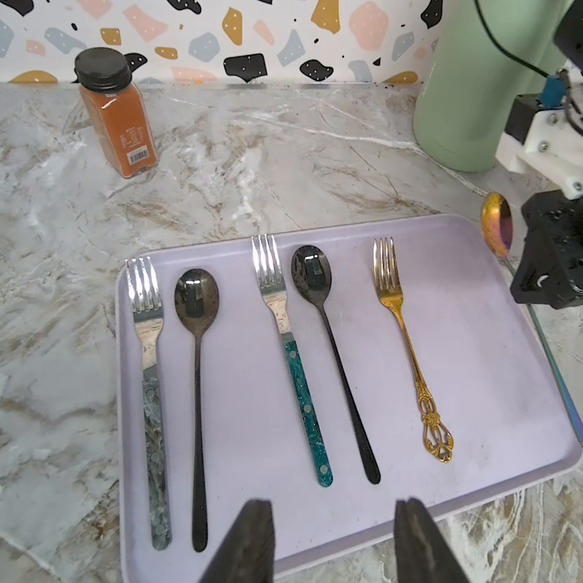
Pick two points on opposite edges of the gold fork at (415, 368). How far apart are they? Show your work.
Actual size ≈ 21.1 cm
Edges: (376, 239), (444, 462)
Apparent size = sqrt((444 - 376)^2 + (462 - 239)^2) = 233 px
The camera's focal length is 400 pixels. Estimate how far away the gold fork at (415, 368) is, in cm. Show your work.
Depth = focal length * actual size / apparent size = 400 * 21.1 / 233 = 36.2 cm
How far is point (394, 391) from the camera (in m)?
0.348
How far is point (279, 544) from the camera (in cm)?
28.1
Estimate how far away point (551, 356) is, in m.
0.393
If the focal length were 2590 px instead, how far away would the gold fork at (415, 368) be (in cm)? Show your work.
Depth = focal length * actual size / apparent size = 2590 * 21.1 / 233 = 234.5 cm
